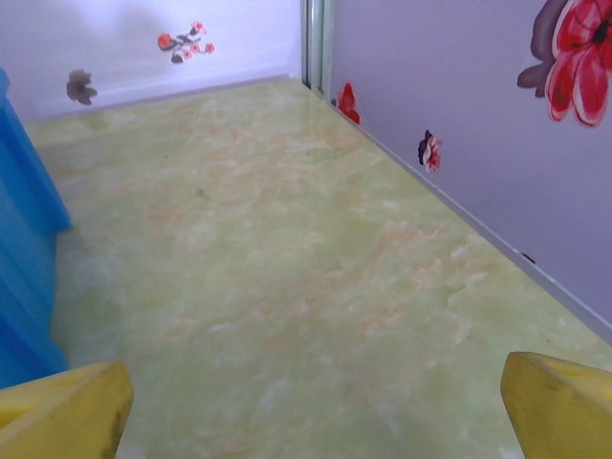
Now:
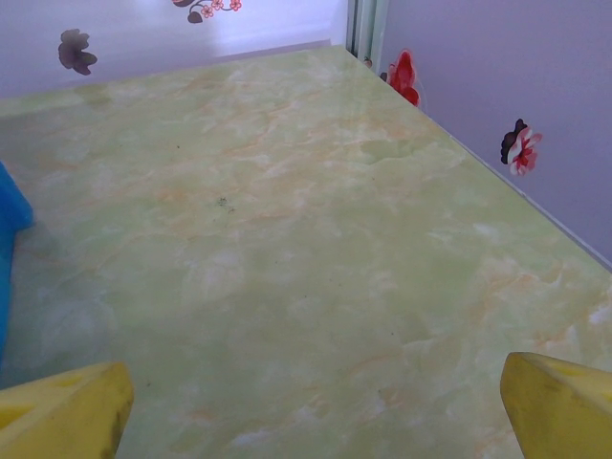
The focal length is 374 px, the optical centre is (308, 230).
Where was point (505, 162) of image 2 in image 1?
[421, 163]
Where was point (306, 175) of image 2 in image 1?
[263, 173]
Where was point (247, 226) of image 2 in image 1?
[219, 207]
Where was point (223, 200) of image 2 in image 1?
[201, 191]
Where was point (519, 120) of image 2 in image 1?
[427, 131]
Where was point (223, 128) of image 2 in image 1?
[200, 142]
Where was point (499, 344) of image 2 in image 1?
[389, 271]
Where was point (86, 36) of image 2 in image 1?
[89, 75]
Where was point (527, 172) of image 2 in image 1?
[436, 169]
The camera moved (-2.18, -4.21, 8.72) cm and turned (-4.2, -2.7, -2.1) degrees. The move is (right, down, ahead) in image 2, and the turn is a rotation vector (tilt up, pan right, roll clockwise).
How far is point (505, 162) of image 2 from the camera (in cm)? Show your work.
Match in image 1: (421, 163)
Lens distortion: small
With the camera's turn undone = (421, 163) rotated by (4.2, 2.7, 2.1) degrees = (445, 138)
Disparity in x = 445 - 505 = -60 px
Pixels from centre = 445 - 308 = 137 px
Depth = (focal length · move right - pixels from centre · move ahead) / disparity = (374 · (-2.18) - 137 · 8.72) / (-60) = (-815.32 - 1194.64) / (-60) = -2009.96 / (-60) = 33.5 cm
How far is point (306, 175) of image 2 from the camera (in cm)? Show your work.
Match in image 1: (263, 173)
Lens distortion: small
With the camera's turn undone = (263, 173) rotated by (4.2, 2.7, 2.1) degrees = (283, 144)
Disparity in y = 144 - 175 = -31 px
Pixels from centre = 144 - 230 = -86 px
Depth = (focal length · move down - pixels from centre · move ahead) / disparity = (374 · (-4.21) - (-86) · 8.72) / (-31) = (-1574.54 - (-749.92)) / (-31) = -824.62 / (-31) = 26.6 cm
